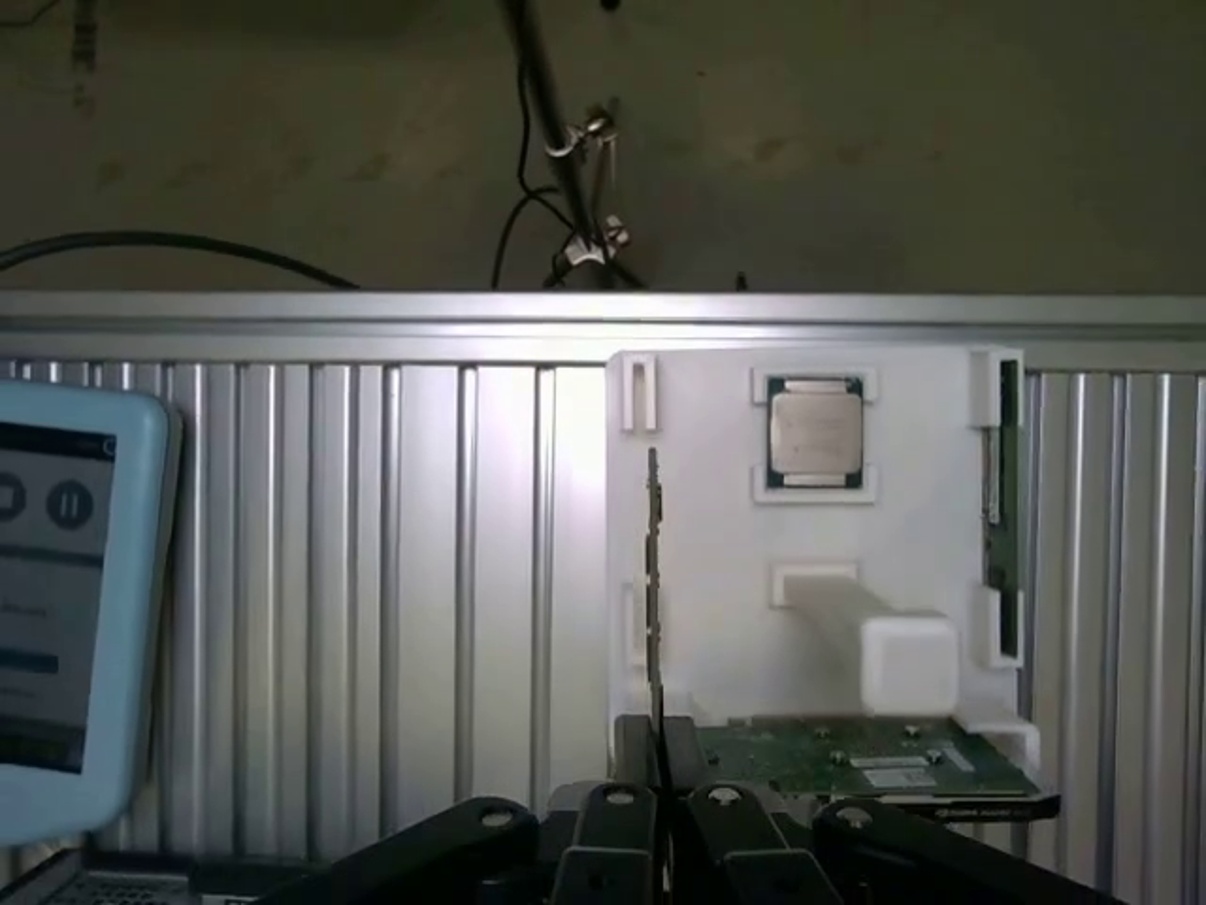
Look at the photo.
<question>How wide do my fingers need to spread to hold the square silver processor?</question>
<answer>Roughly 4.2 cm.</answer>
